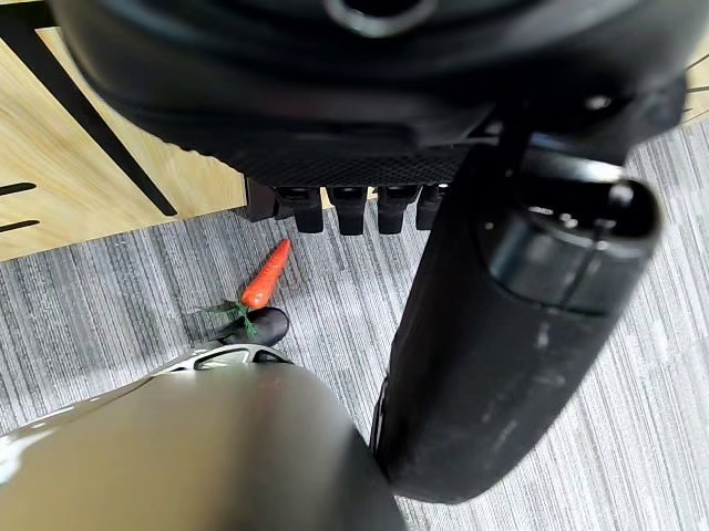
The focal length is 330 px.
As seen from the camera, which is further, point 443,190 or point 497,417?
point 443,190

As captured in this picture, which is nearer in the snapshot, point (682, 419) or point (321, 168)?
point (321, 168)

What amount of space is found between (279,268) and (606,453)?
863 millimetres

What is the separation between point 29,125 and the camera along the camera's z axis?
0.695ft

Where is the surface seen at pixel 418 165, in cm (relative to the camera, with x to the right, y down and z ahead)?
(1.1, -2.7, 7.8)

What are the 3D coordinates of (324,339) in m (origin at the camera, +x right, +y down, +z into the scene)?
(-0.092, 0.114, 0.651)

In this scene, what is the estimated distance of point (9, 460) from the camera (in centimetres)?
8.6

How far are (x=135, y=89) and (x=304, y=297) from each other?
608 millimetres

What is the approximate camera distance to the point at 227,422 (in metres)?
0.10

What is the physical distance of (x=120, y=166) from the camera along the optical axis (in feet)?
1.00

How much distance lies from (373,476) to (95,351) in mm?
689

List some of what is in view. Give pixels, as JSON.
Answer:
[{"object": "fallen carrot", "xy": [266, 276]}]

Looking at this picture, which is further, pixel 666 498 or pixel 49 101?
pixel 666 498

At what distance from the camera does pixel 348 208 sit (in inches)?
5.98

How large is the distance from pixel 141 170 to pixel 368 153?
35.6 cm

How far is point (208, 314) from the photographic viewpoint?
2.003 feet

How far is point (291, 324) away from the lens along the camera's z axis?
639 millimetres

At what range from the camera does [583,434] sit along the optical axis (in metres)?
0.78
